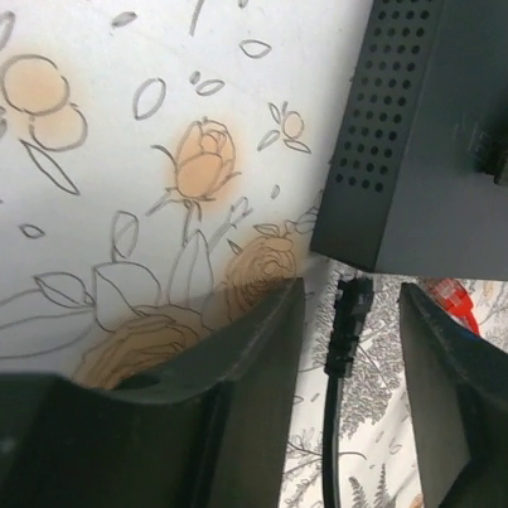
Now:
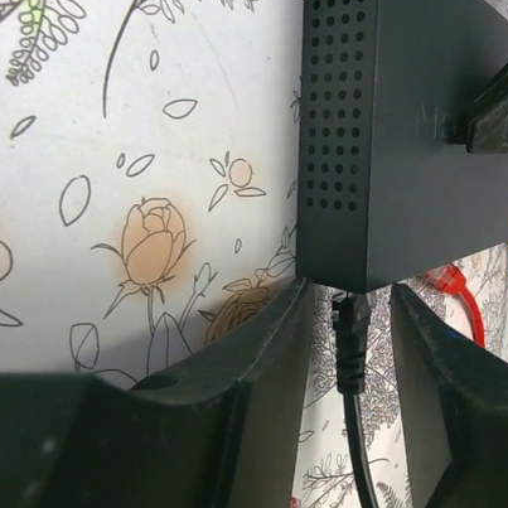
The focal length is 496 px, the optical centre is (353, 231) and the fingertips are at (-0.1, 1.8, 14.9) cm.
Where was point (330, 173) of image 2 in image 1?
[365, 153]
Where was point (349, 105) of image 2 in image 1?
[397, 93]
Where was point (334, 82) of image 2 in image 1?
[387, 70]
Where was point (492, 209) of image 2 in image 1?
out of view
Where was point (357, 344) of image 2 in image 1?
[353, 327]
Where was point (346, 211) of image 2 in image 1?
[372, 191]
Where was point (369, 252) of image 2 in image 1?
[385, 237]
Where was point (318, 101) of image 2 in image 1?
[368, 86]
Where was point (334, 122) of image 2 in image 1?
[379, 107]
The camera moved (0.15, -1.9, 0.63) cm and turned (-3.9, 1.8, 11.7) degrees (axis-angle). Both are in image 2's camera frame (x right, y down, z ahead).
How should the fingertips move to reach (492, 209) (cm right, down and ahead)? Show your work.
Match in image 1: out of view, so can't triangulate
Estimated depth ≈ 22.0 cm
Right of the camera = (x - centre x) × depth / focal length = (492 - 353) × 22.0 / 496 = 6.2 cm
Down from the camera = (y - centre y) × depth / focal length = (209 - 231) × 22.0 / 496 = -1.0 cm
From the fingertips = (right, down, depth) - fingertips = (6.2, -1.0, 22.0) - (-0.1, 1.8, 14.9) = (6.3, -2.8, 7.1) cm
Between the fingers? no
